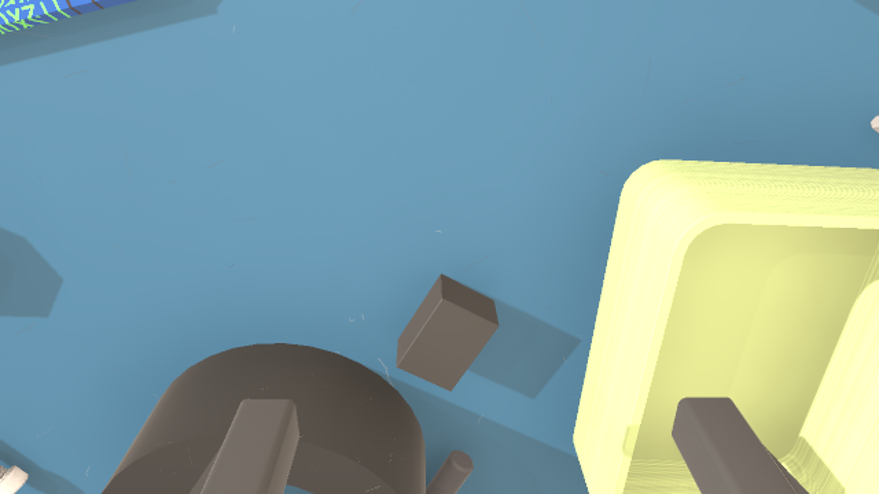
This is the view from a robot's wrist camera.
What distance along the pointing axis separates the jaws from the tray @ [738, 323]? Round it.
To be level with the tray, the gripper must still advance 9 centimetres.
If the end effector wanted to touch the pencil, how should it shift along each of its own axes? Round it.
For the jaws to reach the pencil, they need to travel 12 centimetres to the left, 7 centimetres up and 8 centimetres forward.
Determine if the end effector, advanced 20 centimetres along its pointing direction, would still be short of the block. (yes/no)
No
How far left/right must the TCP travel to sit in line with the tray? Round it.
The side-to-side move that centers the gripper on the tray is 10 centimetres to the right.
How far are the tips of the gripper jaws from pixel [124, 100]? Round it.
Right now, pixel [124, 100] is 15 centimetres from the gripper tips.
How much left-right adjustment before the fingers are lined up with pixel [431, 260]? Round it.
The horizontal offset in the image from the tool tip to pixel [431, 260] is 1 centimetre to the left.
